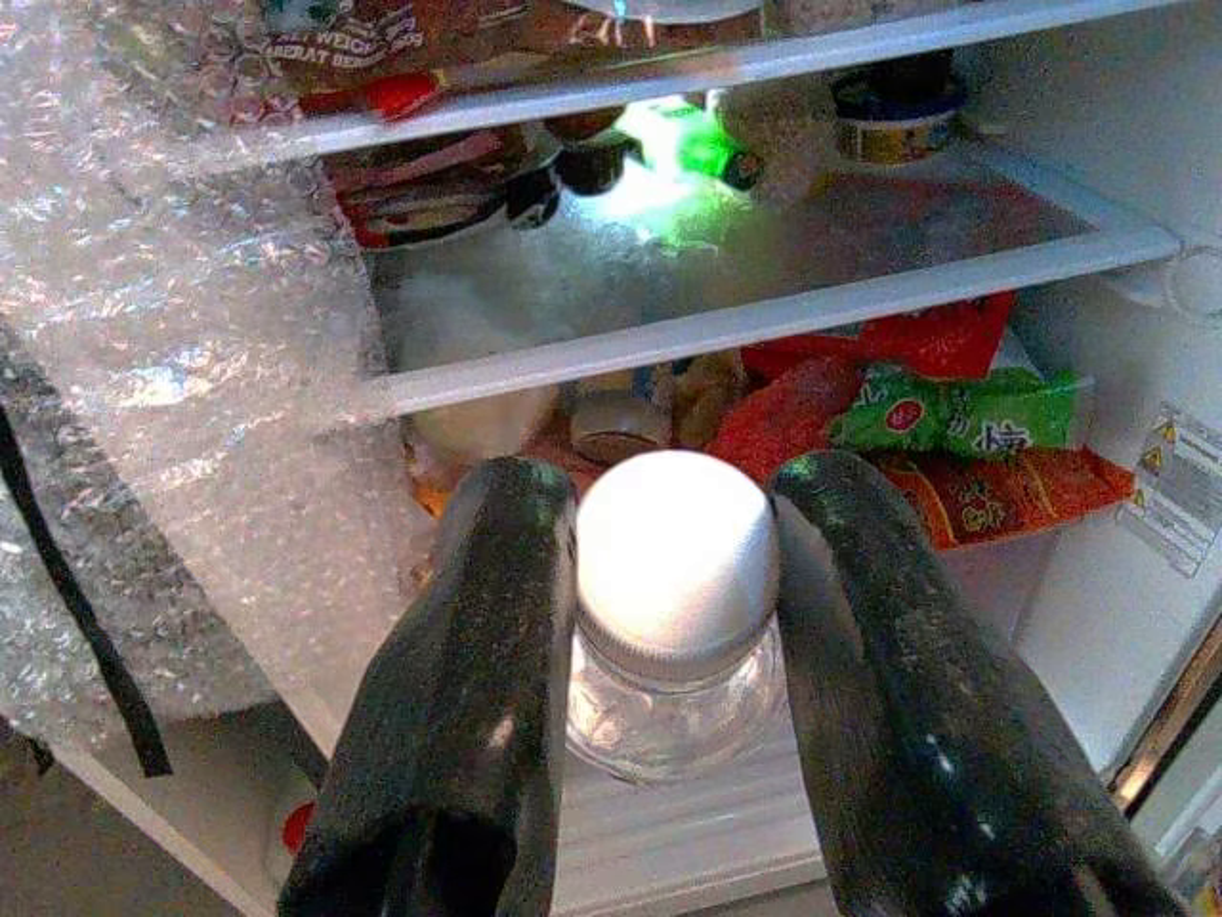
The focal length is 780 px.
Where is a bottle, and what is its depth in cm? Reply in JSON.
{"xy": [680, 134], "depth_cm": 63.6}
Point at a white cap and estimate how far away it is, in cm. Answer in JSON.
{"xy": [676, 533], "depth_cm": 9.3}
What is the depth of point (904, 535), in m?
0.075
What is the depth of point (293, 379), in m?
0.302
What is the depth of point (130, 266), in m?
0.257
